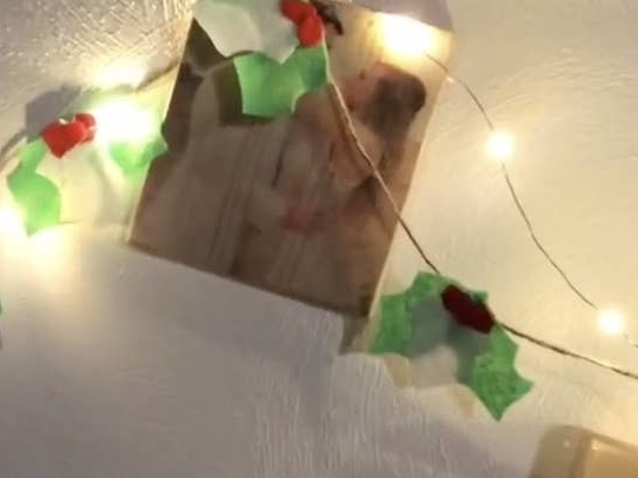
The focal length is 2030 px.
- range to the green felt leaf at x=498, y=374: 1139 mm
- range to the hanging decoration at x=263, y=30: 1118 mm
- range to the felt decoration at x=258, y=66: 1120 mm
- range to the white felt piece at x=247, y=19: 1118 mm
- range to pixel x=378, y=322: 1143 mm
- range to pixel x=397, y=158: 1136 mm
